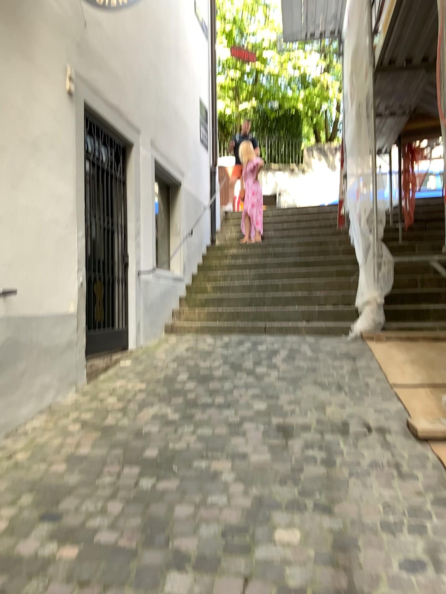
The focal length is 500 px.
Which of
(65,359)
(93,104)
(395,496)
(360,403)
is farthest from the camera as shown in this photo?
(93,104)

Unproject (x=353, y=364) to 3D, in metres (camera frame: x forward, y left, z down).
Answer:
(4.14, -1.08, 0.58)

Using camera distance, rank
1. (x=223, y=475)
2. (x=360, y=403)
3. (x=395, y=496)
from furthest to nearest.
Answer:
1. (x=360, y=403)
2. (x=223, y=475)
3. (x=395, y=496)

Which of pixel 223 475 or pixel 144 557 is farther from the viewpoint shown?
pixel 223 475

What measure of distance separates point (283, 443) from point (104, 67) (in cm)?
354

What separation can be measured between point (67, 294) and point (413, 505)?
2.72m

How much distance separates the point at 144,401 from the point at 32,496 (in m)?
1.28

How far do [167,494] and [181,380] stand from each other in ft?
5.82

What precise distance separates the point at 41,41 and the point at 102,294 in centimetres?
205

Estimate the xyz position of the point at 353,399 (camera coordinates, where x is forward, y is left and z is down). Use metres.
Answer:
(3.30, -0.86, 0.69)

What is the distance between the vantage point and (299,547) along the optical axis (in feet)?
5.83

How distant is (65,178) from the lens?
370 centimetres

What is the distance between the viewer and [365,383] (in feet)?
11.9

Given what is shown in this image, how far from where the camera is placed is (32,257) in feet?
10.7

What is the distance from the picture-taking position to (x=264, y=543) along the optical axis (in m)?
1.82

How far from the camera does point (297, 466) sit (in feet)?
7.82

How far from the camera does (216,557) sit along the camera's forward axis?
1757mm

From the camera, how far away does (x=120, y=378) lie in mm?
4102

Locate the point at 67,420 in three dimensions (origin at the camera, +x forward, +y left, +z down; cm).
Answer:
(316, 100, 80)

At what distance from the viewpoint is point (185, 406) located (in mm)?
3330

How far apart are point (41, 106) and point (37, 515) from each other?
2.62 metres

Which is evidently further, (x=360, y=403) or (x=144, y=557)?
(x=360, y=403)
